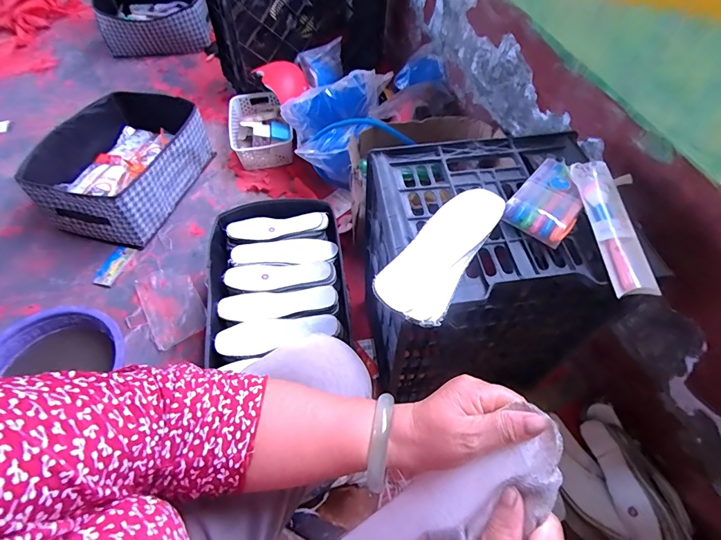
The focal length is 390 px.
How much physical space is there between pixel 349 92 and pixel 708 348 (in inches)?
35.14

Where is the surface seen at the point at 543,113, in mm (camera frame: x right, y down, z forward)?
(386, -330, 806)

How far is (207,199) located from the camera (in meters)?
1.218

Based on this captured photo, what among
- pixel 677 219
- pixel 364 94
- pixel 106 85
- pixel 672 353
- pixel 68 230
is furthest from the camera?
pixel 106 85

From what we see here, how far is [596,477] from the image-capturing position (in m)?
0.739

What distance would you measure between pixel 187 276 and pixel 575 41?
0.980 metres

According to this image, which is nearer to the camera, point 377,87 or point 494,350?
point 494,350

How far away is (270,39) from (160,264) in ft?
2.715

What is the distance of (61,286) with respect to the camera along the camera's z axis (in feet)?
3.402

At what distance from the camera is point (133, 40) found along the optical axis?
167.5cm

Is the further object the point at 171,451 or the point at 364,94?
the point at 364,94

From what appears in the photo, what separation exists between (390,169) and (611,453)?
665 millimetres

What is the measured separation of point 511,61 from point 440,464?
0.897 metres

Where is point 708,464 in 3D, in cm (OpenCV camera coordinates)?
(55.7, 31.2, 61.9)

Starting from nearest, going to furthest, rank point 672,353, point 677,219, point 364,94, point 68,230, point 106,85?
point 677,219 < point 672,353 < point 364,94 < point 68,230 < point 106,85

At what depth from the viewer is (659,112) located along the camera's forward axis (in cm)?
55.4

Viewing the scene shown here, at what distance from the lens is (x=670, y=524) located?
2.060 ft

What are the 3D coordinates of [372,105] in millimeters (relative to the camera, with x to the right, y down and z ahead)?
(34, -465, 1083)

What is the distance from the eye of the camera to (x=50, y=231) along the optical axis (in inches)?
43.60

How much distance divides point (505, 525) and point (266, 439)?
0.185m

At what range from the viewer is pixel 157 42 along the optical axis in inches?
64.40

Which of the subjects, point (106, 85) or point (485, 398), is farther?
point (106, 85)

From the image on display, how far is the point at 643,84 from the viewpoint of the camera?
0.566 meters
